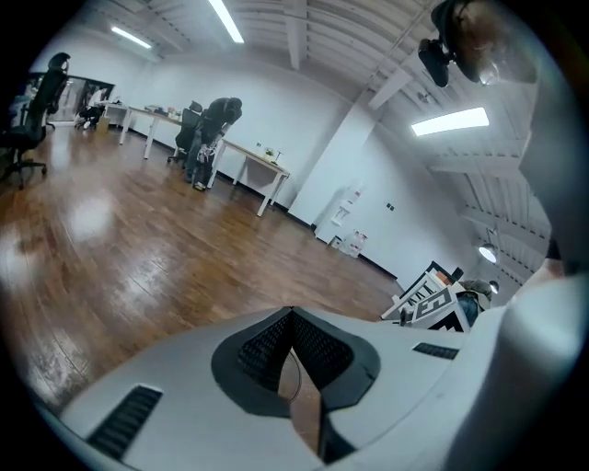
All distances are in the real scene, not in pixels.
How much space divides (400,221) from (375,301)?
7.074 feet

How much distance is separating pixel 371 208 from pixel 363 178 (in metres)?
0.650

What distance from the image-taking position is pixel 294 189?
2769mm

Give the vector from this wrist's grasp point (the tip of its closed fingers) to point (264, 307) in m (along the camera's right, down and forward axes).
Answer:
(-0.208, 0.407, 0.718)

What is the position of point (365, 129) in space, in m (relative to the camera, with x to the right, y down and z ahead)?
(1.283, -1.959, 2.070)

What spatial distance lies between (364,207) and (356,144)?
127.0 cm

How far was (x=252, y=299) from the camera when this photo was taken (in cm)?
83.3

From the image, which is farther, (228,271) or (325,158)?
(325,158)

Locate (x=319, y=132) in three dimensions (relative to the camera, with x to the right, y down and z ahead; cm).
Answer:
(45.1, -196.7, 230.1)

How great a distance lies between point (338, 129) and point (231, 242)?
2.572 metres

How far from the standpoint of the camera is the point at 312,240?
2.373m

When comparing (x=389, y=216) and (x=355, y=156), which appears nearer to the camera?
(x=355, y=156)

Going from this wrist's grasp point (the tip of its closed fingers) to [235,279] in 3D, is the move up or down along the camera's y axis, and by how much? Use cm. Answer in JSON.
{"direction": "down", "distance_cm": 24.4}

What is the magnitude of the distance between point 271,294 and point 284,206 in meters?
2.222

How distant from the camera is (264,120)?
2262mm

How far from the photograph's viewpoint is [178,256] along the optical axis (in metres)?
0.755

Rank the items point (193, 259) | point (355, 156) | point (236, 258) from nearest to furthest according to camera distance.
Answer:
point (193, 259)
point (236, 258)
point (355, 156)

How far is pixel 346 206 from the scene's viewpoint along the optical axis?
7.874ft

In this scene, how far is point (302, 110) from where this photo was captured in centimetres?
215.2

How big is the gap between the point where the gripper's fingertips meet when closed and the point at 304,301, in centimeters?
106.2

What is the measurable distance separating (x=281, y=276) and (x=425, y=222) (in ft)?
12.464

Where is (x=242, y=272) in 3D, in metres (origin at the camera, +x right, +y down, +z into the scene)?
(-0.391, 0.273, 0.976)

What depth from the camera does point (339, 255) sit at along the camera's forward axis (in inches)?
98.04

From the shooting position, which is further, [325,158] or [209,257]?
[325,158]

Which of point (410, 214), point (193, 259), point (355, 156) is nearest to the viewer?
point (193, 259)

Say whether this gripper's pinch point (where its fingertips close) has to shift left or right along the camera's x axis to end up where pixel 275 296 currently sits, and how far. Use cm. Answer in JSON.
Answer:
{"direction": "left", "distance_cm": 15.4}

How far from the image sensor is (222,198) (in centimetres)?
184.8
